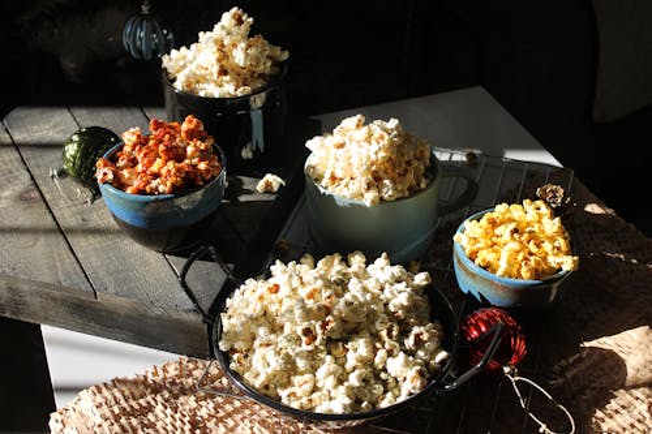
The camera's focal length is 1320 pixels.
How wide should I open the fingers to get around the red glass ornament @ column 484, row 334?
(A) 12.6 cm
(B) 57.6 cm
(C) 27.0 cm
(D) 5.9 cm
D
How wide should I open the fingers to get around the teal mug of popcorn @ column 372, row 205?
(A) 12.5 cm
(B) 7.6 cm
A
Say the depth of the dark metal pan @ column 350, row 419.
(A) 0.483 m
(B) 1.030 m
B
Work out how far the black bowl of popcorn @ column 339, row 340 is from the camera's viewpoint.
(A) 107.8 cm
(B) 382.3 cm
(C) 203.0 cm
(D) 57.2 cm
A
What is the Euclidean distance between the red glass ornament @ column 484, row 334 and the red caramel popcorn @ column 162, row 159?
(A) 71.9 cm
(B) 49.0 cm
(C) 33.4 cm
C
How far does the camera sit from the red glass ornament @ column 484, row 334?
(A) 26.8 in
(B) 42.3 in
B
